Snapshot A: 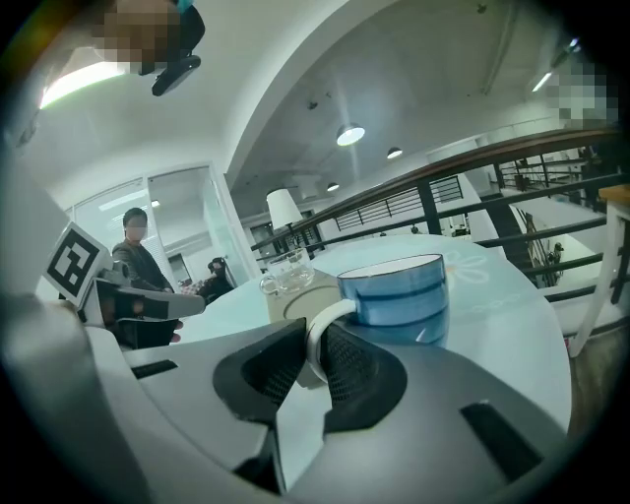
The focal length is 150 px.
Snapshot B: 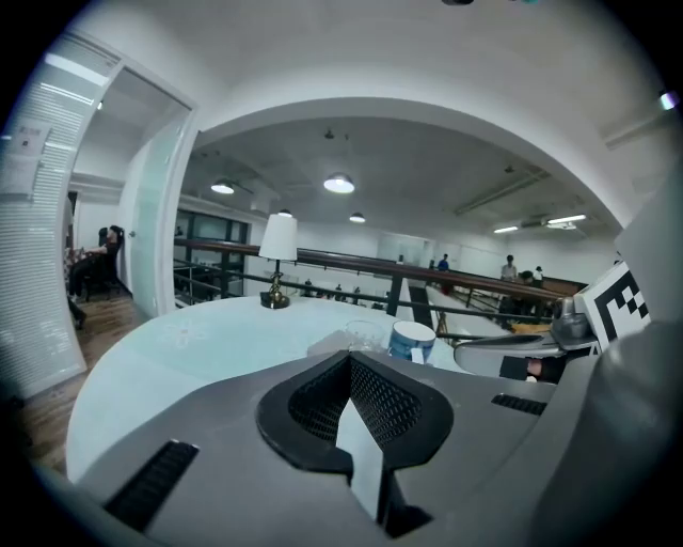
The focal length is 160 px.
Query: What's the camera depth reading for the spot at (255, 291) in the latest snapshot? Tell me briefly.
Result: I'd say 4.691 meters.
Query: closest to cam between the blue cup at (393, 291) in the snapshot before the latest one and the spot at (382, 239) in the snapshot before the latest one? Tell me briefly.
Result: The blue cup at (393, 291) in the snapshot before the latest one, I think.
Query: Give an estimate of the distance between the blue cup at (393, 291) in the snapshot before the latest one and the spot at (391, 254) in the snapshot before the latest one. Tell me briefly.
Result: My estimate is 0.366 meters.
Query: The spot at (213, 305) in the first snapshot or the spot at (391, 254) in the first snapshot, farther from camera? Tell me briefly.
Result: It's the spot at (213, 305) in the first snapshot.
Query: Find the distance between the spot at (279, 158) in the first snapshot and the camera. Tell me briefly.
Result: Roughly 3.611 meters.
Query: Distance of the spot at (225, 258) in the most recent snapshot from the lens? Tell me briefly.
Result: The camera is 1.090 meters from the spot at (225, 258) in the most recent snapshot.
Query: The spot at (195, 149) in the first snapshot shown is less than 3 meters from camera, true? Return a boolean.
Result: true
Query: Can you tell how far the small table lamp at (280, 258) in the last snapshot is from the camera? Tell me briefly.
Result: Looks like 0.577 meters.
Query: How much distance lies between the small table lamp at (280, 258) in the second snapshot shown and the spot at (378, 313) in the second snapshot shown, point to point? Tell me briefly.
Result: Looks like 0.495 meters.
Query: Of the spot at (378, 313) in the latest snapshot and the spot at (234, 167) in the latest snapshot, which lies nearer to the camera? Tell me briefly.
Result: That would be the spot at (378, 313) in the latest snapshot.
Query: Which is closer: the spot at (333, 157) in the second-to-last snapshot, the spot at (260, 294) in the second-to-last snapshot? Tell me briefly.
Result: The spot at (260, 294) in the second-to-last snapshot.
